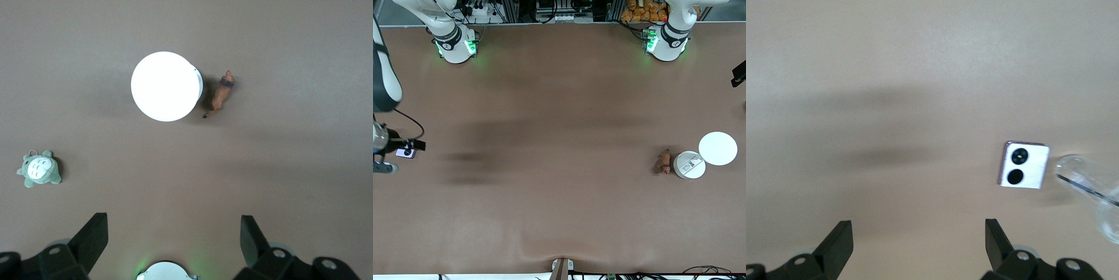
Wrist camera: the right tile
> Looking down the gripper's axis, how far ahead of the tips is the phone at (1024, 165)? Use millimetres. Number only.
239
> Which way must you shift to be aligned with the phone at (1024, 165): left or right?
right
